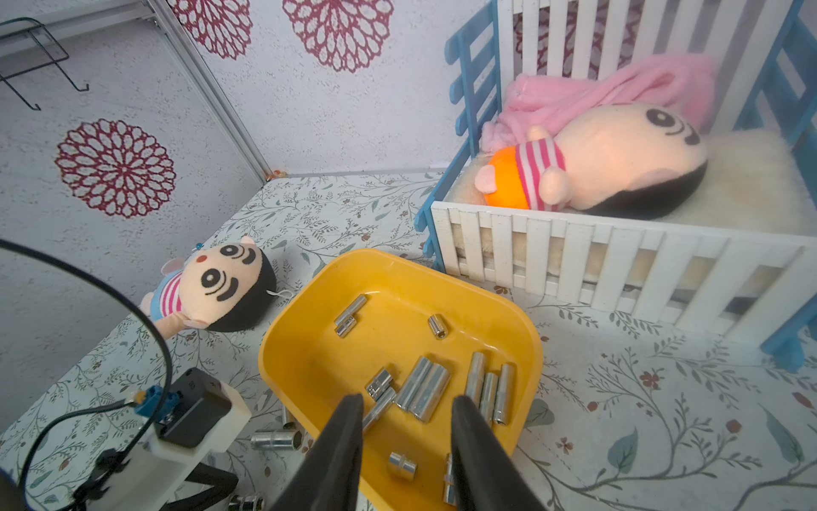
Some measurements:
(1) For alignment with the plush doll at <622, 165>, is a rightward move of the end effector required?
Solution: yes
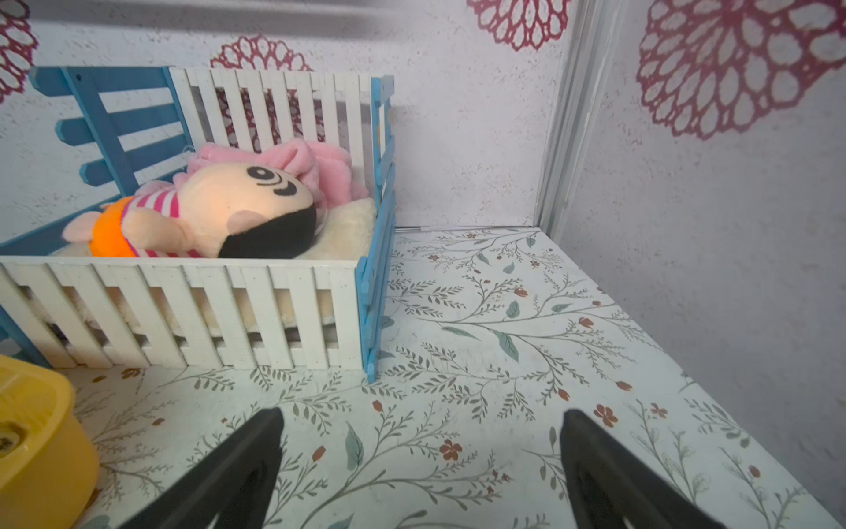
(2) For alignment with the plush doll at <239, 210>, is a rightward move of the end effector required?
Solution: no
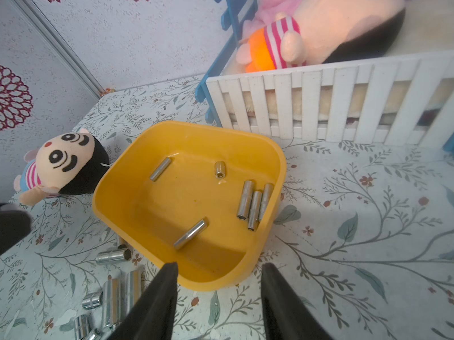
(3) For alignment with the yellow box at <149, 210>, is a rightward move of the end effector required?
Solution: no
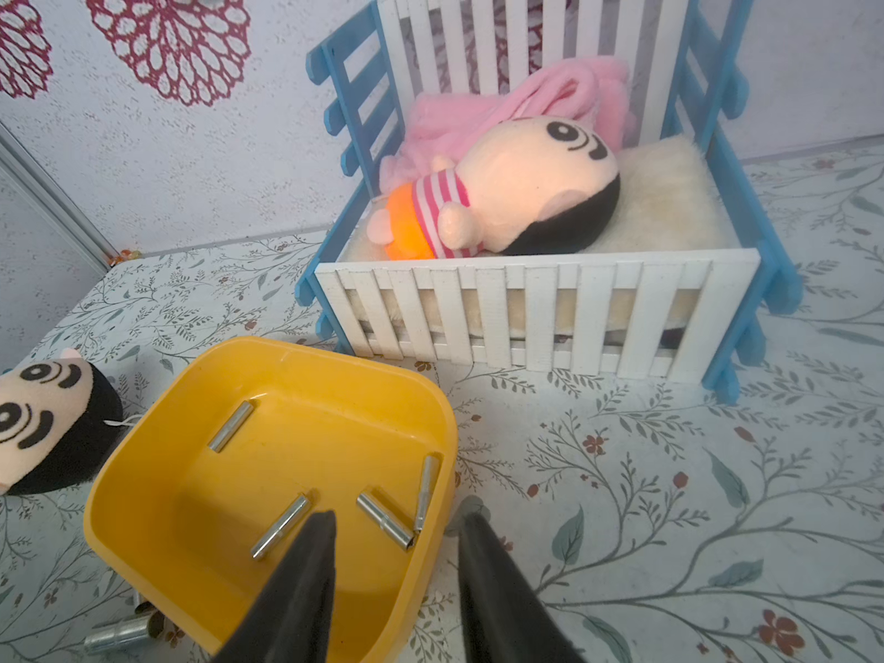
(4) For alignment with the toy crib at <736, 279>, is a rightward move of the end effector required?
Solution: yes
